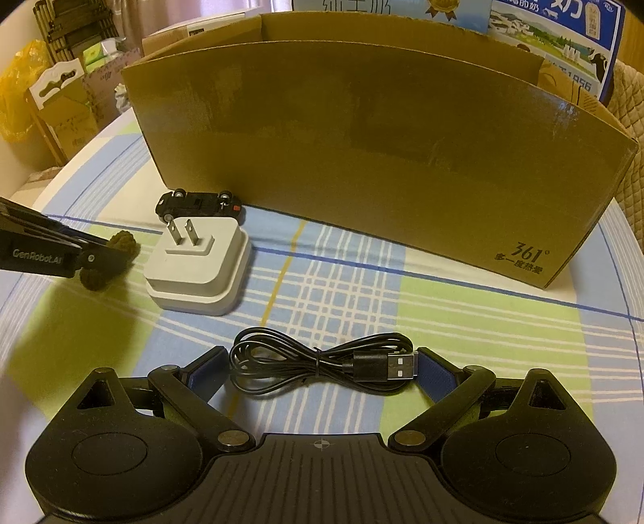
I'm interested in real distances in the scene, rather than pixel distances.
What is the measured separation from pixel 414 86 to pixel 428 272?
11.5cm

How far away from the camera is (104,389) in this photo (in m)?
0.068

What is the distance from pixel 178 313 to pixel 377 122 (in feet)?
0.520

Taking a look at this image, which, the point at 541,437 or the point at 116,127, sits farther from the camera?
the point at 116,127

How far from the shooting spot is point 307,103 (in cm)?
13.6

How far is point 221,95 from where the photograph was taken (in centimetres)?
14.7

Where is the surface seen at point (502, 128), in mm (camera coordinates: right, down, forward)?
(82, -68, 106)

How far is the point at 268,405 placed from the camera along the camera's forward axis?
0.452 feet

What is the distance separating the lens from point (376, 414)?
137 mm

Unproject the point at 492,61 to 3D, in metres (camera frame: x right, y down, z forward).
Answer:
(0.174, -0.221, 0.209)

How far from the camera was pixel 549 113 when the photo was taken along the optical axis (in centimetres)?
8.8

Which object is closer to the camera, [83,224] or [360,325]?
[360,325]

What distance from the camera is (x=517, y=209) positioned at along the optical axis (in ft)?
0.447

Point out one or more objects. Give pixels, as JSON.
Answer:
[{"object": "coiled USB cable", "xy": [322, 364]}]

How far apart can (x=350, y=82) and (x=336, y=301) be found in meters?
0.120

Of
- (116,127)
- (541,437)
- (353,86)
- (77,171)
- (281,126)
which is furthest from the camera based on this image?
(116,127)

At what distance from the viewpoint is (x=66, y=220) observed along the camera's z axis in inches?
9.38

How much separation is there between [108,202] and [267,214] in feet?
0.608
